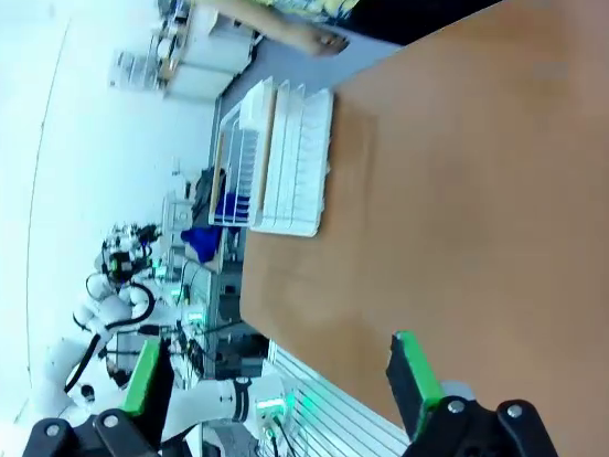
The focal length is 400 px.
Q1. Determine whether the spot at pixel (x=38, y=36) or the rack @ (x=280, y=161) is closer to the camera.
A1. the rack @ (x=280, y=161)

Q2. Say the depth of the spot at pixel (x=476, y=99).
A2. 0.48 m

Q3. Give an estimate of the distance between the rack @ (x=280, y=161) and the spot at pixel (x=525, y=240).
A3. 0.62 m

Q4. Can you measure the spot at pixel (x=202, y=136) to the spot at pixel (x=189, y=348)?
A4. 4.07 m

Q5. Need to know the nearer one: the spot at pixel (x=525, y=240) or the spot at pixel (x=194, y=297).
A5. the spot at pixel (x=525, y=240)

Q6. How far does the spot at pixel (x=115, y=250) lie from the point of view of this shot?
A6. 1.12 m

Q7. Which one is closer to the lens, the spot at pixel (x=189, y=348) or the spot at pixel (x=202, y=136), in this image?
A7. the spot at pixel (x=189, y=348)

Q8. Estimate, in the real 3D scene, the distance from the spot at pixel (x=115, y=250) to the spot at pixel (x=476, y=99).
A8. 1.05 m

